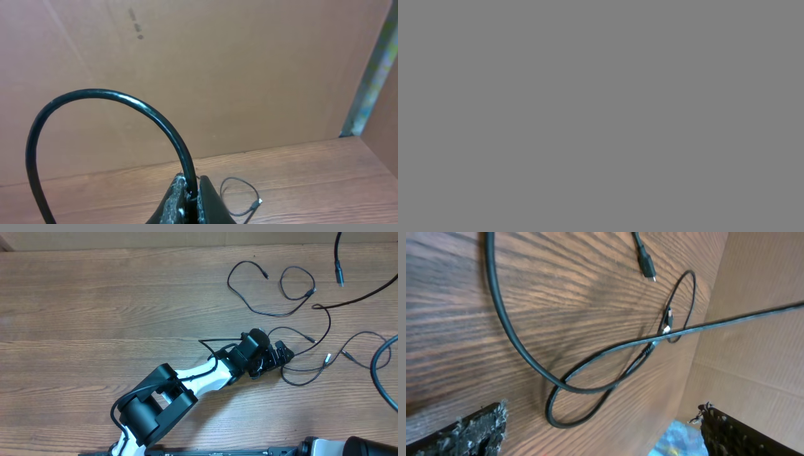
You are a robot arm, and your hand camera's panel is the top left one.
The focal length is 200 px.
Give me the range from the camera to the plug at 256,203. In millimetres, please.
646
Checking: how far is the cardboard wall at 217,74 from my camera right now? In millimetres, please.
607
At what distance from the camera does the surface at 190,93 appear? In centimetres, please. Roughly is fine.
65
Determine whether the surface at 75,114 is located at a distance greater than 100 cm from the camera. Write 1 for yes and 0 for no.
0
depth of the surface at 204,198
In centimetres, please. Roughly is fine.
7
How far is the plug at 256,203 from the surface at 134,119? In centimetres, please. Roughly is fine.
49
